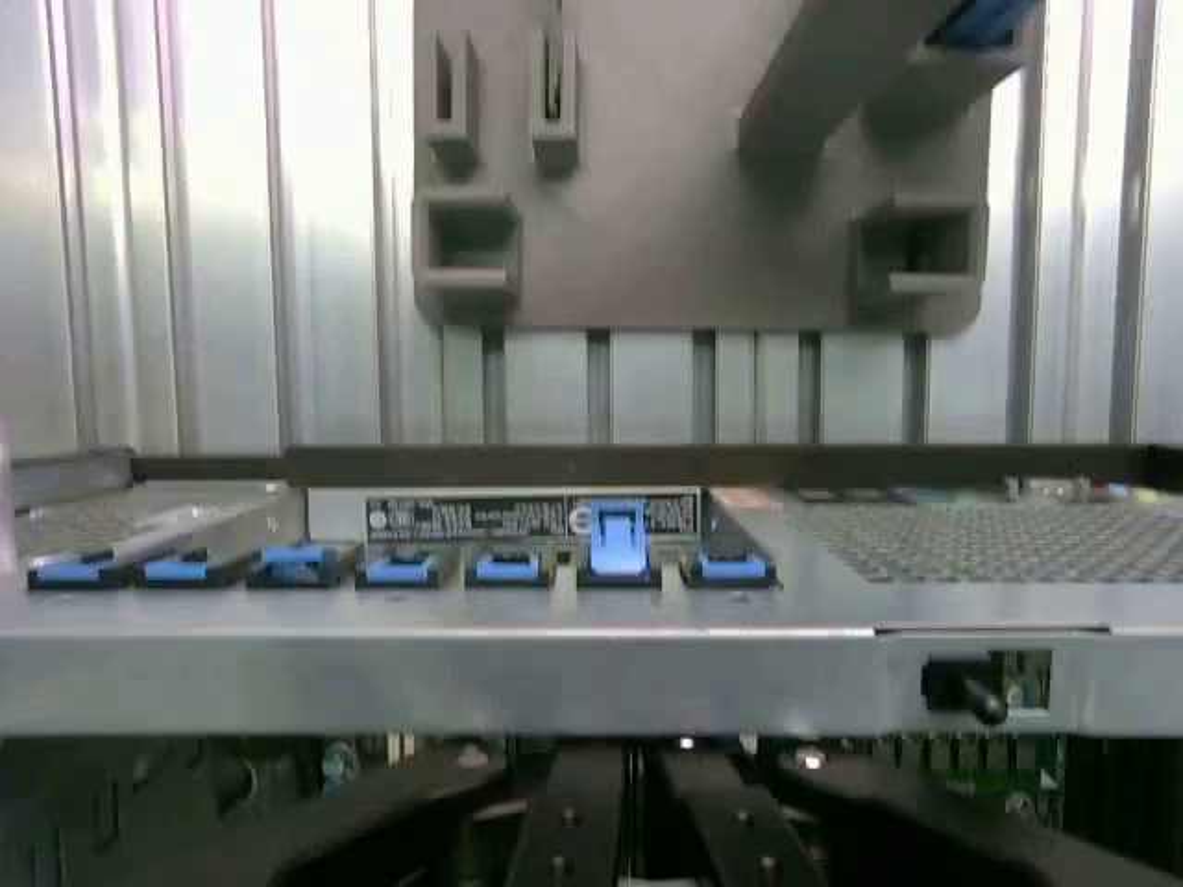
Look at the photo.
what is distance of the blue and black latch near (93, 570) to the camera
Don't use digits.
Six inches.
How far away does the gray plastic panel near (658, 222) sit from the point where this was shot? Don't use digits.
Ten inches.
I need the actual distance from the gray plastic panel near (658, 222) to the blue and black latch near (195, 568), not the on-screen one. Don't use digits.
Eight inches.
